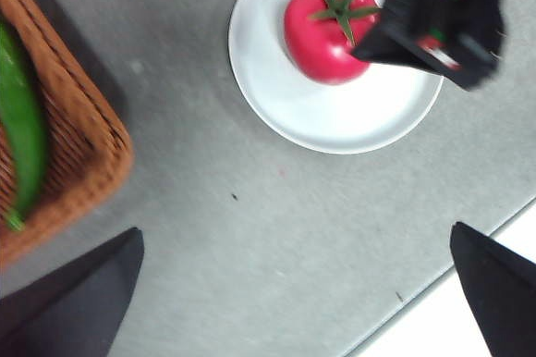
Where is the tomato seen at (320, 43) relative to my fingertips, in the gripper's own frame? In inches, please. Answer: Measured from the fingertips in gripper coordinates, the tomato seen at (320, 43) lies 0.6 in to the right, 1.0 in up and 8.7 in forward.
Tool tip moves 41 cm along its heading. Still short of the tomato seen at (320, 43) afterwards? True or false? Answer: false
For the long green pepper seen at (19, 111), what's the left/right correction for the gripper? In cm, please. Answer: Should be 20.2 cm to the left.
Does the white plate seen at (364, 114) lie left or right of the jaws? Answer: I'd say right.
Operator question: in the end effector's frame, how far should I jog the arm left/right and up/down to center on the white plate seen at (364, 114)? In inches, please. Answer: Move 2.2 in to the right and 1.5 in down.
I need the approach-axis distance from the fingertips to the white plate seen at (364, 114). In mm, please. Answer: About 243 mm.
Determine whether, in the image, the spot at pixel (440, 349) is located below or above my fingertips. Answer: In the image, the spot at pixel (440, 349) is below the fingertips.
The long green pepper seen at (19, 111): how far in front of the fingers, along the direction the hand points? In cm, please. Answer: 18.6 cm forward.
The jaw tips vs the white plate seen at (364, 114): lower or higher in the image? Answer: The jaw tips are lower in the image.
